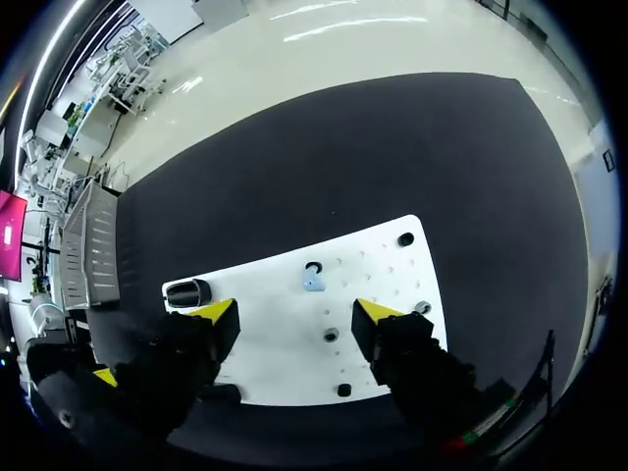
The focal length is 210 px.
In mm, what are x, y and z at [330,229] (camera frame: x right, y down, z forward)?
(24, 0, 182)

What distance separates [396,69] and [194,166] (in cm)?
147.5

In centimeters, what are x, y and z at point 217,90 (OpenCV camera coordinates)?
(-78.8, -128.5, 149.3)

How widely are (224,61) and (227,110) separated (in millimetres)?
1015

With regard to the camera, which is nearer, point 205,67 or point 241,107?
point 241,107

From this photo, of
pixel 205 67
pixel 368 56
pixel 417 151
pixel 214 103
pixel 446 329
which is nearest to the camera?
pixel 446 329

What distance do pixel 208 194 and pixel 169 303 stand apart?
13.4 cm

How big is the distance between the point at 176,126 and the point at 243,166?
1.980 metres

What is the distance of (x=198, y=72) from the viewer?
173.0 centimetres

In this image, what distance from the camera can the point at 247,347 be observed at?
17.5 centimetres

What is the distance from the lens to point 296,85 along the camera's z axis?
48.16 inches

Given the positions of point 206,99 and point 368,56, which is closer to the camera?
point 368,56

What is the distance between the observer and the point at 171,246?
0.749ft

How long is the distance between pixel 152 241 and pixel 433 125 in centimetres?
38.6

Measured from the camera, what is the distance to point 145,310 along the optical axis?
225mm

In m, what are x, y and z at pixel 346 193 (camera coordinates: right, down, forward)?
(0.040, -0.032, 0.184)

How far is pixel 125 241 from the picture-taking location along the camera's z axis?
265mm

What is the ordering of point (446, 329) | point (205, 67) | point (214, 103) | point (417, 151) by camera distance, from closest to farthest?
1. point (446, 329)
2. point (417, 151)
3. point (214, 103)
4. point (205, 67)

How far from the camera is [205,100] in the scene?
59.20 inches

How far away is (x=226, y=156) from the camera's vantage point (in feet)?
0.759

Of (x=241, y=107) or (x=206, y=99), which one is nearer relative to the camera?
(x=241, y=107)

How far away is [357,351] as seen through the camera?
151 millimetres

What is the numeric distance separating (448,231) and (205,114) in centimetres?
189.3
